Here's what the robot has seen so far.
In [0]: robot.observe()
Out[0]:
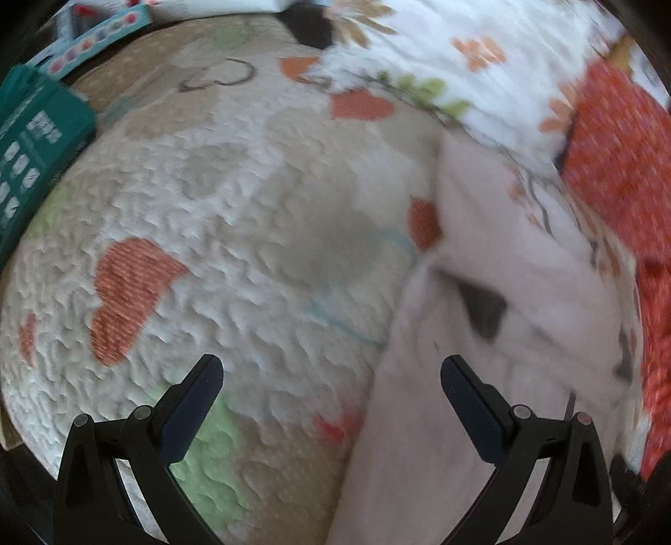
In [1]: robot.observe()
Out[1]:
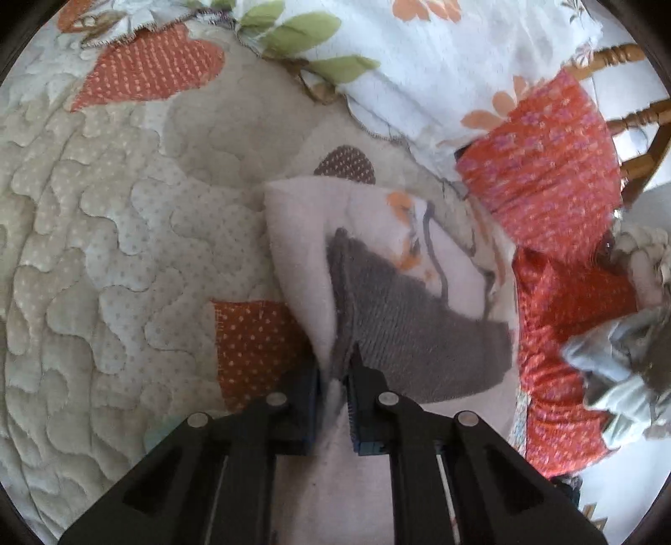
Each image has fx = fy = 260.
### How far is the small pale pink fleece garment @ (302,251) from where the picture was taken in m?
approximately 0.130 m

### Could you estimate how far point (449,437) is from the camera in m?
approximately 0.063 m

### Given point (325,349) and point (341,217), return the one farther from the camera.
point (341,217)

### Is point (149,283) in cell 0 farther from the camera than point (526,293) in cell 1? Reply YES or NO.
NO

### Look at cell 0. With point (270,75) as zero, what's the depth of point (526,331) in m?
approximately -0.078 m

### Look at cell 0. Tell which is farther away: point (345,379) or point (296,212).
point (296,212)

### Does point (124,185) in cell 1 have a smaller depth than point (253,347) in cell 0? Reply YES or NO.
YES

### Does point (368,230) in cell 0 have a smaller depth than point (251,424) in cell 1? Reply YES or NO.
NO

